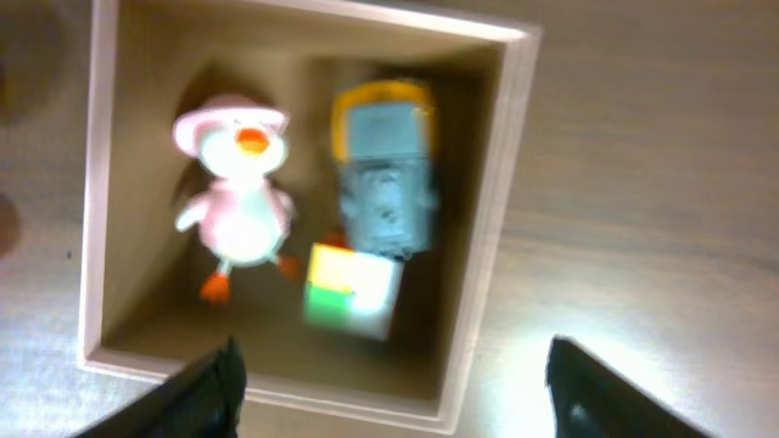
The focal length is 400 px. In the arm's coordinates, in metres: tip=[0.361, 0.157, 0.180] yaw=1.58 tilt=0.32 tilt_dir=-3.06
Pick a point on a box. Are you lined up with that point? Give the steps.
Box: at (276, 50)
Where the gripper would land: (392, 257)
Gap right in the picture: about -0.080 m
Gap up in the picture: about 0.129 m
Picture right, in the arm's axes = (cos(yaw), sin(yaw)) = (cos(1.58), sin(1.58)) = (-0.009, 1.000)
Picture up, in the arm's axes = (-sin(yaw), cos(yaw)) = (-1.000, -0.009)
Move = gap right * picture right + gap up * picture up = -0.080 * (-0.009, 1.000) + 0.129 * (-1.000, -0.009) = (-0.128, -0.081) m
Target = tip + move = (0.361, 0.157) + (-0.128, -0.081) = (0.233, 0.076) m
Length of the move = sqrt((-0.128)^2 + (-0.081)^2) = 0.151 m
Lined up (within 0.02 m)? 0.151 >= 0.02, so no
